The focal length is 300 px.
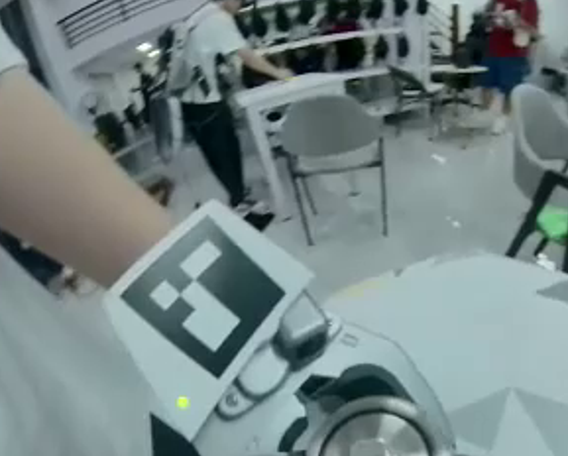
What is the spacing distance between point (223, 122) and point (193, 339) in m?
1.985

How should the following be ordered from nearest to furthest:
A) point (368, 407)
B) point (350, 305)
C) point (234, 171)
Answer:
point (368, 407)
point (350, 305)
point (234, 171)

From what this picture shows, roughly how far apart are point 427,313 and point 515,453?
15.9cm

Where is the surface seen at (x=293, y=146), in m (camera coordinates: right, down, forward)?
(0.032, -0.336, 1.271)

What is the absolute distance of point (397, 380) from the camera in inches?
5.15

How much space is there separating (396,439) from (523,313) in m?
0.247

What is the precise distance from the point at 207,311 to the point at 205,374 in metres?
0.022

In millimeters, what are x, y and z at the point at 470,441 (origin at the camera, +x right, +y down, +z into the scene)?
(130, 155, 148)

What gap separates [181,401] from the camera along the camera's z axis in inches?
3.56

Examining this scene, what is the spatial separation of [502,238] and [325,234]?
3.174ft

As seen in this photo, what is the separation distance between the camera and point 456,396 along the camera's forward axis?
0.183m

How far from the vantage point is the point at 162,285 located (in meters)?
0.102

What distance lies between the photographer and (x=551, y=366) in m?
0.163

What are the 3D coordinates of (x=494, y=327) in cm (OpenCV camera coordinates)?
(19.7, 8.8, 22.0)

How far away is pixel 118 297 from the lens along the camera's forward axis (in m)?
0.095

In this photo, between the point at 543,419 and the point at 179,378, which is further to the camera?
the point at 543,419

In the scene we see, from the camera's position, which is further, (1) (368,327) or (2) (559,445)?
(1) (368,327)

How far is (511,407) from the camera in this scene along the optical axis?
0.153 m

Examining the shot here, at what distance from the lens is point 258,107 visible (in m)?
1.648

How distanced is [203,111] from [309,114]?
89.6cm

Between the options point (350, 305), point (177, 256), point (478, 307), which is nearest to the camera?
point (177, 256)

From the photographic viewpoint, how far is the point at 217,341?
102mm

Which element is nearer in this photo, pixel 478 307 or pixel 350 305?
pixel 478 307
